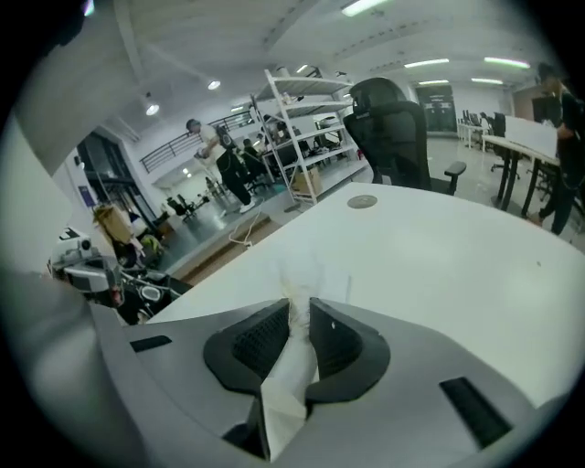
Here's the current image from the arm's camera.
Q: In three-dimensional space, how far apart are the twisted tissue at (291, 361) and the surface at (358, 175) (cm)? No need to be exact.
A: Somewhere around 294 cm.
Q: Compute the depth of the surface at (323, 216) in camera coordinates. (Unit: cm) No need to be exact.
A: About 26 cm.
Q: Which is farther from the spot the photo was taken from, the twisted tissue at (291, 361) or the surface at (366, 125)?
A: The surface at (366, 125) is the more distant one.
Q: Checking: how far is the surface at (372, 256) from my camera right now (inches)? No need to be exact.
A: 6 in from the camera.
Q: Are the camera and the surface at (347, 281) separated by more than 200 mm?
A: no
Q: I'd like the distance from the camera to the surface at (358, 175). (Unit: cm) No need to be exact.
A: About 249 cm.
